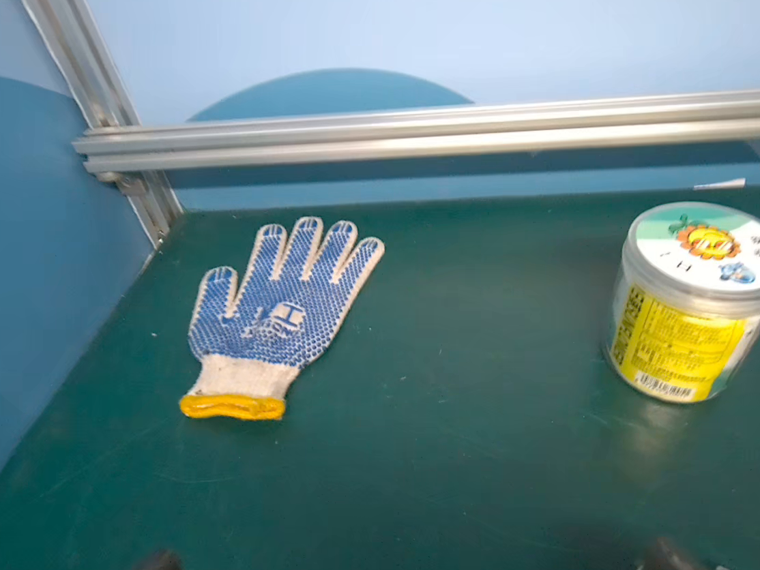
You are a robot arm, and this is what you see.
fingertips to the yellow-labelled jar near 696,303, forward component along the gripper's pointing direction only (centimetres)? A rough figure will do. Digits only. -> 13
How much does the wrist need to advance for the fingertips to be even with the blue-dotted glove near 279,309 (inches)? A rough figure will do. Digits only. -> 10
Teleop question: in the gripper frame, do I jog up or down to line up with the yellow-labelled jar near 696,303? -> down
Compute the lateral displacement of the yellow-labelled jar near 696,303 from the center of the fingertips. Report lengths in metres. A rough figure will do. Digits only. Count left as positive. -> -0.14
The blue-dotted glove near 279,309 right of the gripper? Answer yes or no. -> no
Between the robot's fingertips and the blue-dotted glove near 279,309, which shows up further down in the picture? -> the robot's fingertips
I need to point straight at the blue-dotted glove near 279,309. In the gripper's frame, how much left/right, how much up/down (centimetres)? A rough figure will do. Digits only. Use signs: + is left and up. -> 10, -9
